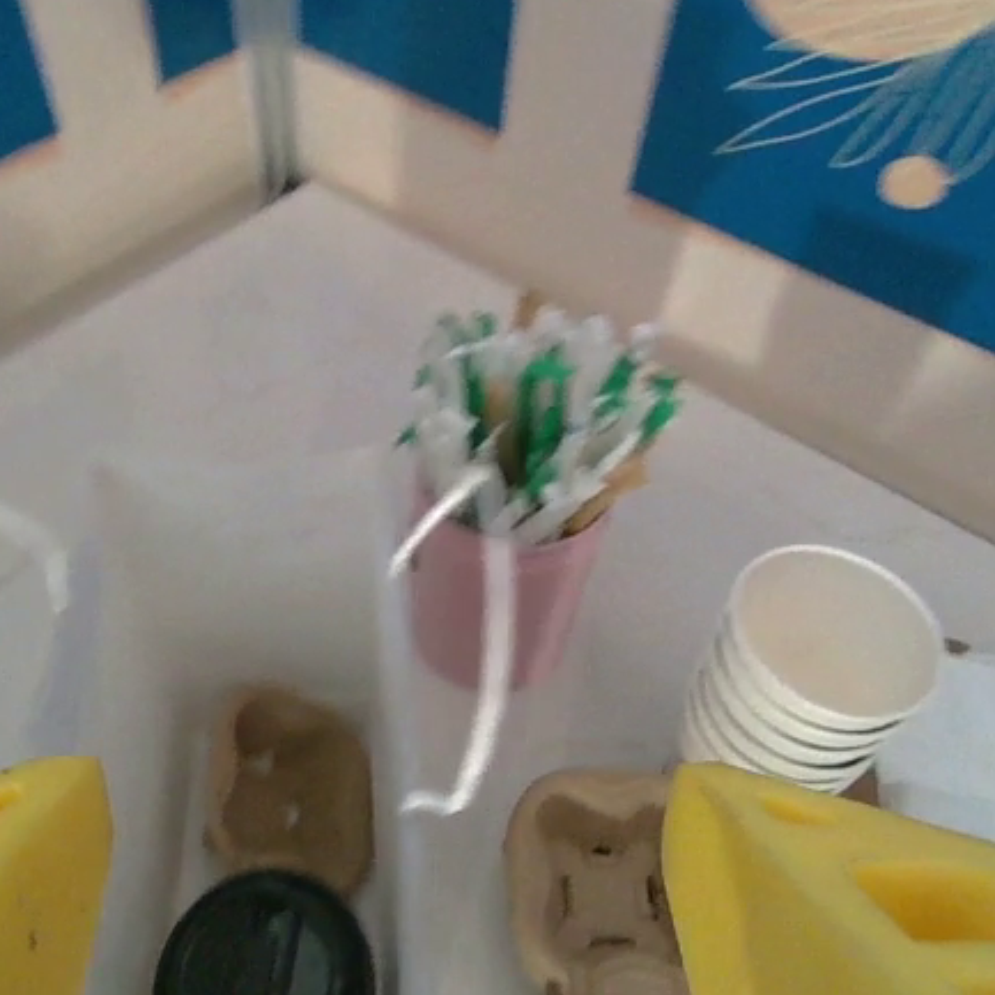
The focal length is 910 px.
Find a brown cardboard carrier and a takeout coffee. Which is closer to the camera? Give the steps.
Brown cardboard carrier: at (297, 784), depth ≈ 50.3 cm
Takeout coffee: at (263, 963), depth ≈ 34.8 cm
Comparison: 34.8 < 50.3
Answer: takeout coffee
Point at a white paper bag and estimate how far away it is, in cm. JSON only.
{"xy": [221, 596], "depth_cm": 40.4}
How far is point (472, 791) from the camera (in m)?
0.532
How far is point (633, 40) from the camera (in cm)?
64.1
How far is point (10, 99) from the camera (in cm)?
72.3
